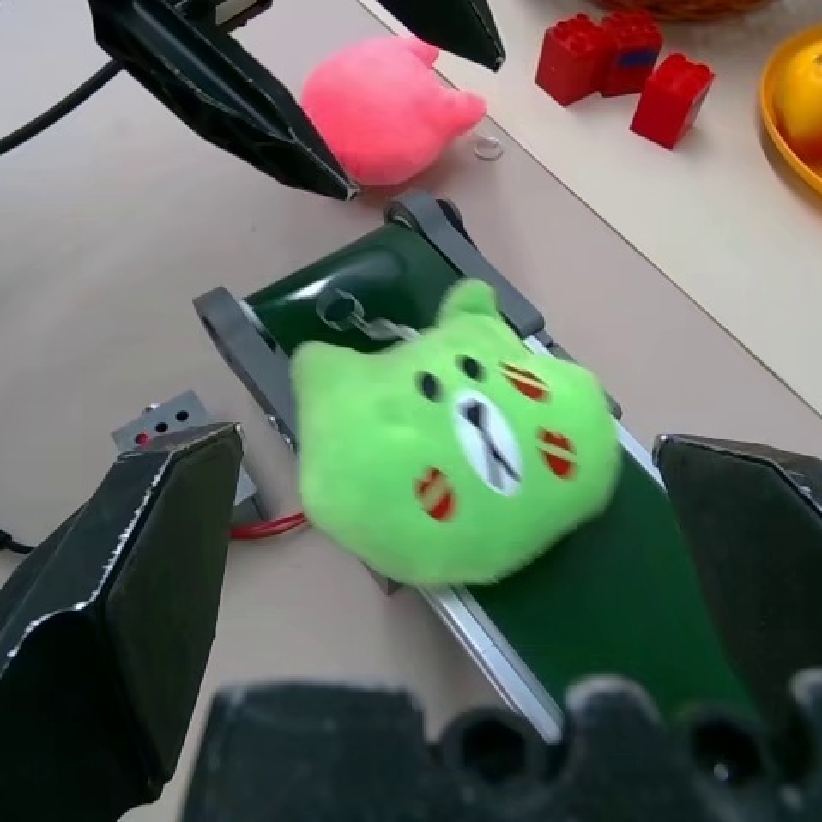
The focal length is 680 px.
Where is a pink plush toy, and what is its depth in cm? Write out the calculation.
Position in the image: (374, 100)
Endpoints: (340, 53), (435, 158)
Apparent span = √((435 − 340)² + (158 − 53)²) = 142 px
Real span ≈ 8.2 cm
Distance = focal length × real span ÷ apparent span = 680 × 8.2 ÷ 142 = 39.3 cm
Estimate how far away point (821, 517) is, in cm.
6.8
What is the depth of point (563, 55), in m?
0.408
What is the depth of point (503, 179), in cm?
40.1
